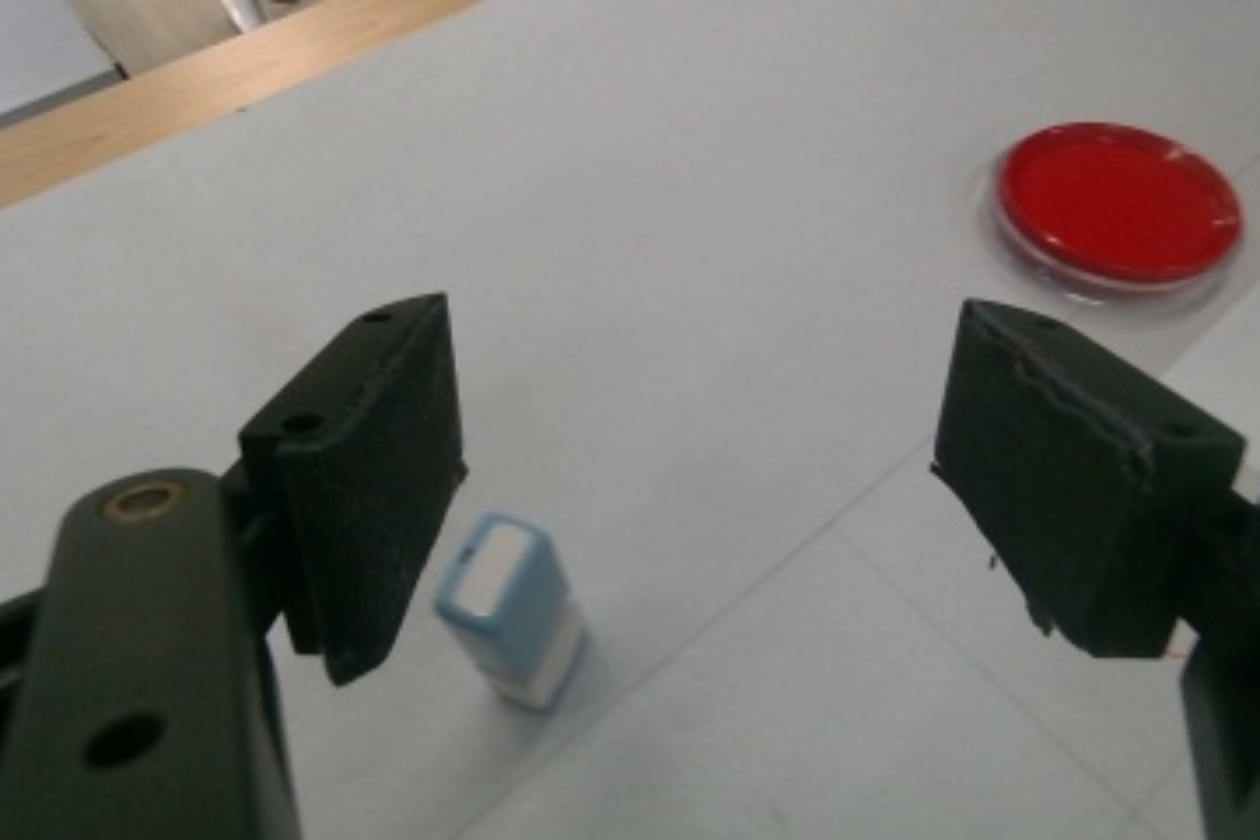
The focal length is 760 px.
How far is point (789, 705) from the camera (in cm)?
17.9
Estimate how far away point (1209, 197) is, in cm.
25.2
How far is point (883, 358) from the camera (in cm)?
23.6
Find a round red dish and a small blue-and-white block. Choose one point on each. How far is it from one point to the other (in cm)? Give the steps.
Round red dish: pixel (1118, 201), depth ≈ 25.4 cm
Small blue-and-white block: pixel (509, 610), depth ≈ 13.5 cm
Offset across the image ≈ 21.2 cm
Depth offset = 25.4 − 13.5 = 11.9 cm
Straight-line distance = √(offset across the image² + depth offset²) = √(21.2² + 11.9²) = 24.3 cm
